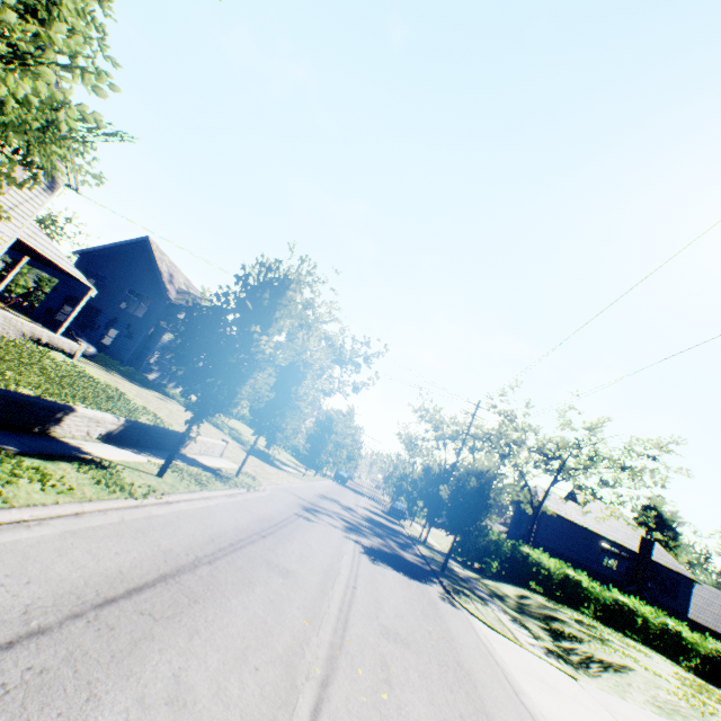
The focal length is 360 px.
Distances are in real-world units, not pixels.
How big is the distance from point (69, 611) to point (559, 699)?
10.5m

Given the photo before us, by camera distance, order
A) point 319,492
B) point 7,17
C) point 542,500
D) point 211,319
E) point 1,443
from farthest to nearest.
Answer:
point 542,500, point 319,492, point 211,319, point 1,443, point 7,17

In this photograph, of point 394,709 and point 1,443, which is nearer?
point 394,709

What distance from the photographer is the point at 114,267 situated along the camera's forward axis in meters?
32.8

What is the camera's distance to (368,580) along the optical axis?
10.5m

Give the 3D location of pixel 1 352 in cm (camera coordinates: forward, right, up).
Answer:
(1463, -1456, 34)

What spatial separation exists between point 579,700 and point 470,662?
387cm

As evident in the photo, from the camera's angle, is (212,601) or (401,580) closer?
(212,601)

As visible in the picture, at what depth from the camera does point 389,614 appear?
8.53m

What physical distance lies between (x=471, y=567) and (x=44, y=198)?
114 feet

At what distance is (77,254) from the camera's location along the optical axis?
32750mm

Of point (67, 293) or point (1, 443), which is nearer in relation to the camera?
point (1, 443)

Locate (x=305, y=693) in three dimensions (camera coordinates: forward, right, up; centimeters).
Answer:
(438, -66, -404)

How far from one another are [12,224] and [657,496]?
9969 cm

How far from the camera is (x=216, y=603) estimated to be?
5363 millimetres

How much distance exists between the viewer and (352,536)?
15922 millimetres

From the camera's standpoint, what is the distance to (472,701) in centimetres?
632

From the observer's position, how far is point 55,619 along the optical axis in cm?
364

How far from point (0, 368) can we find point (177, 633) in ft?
42.9

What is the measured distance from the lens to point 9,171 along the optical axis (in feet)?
11.5

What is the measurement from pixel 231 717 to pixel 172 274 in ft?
124

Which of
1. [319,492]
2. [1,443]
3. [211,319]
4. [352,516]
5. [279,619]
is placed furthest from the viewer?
[319,492]

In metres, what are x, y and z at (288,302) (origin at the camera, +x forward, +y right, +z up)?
(11.24, -2.23, 1.81)
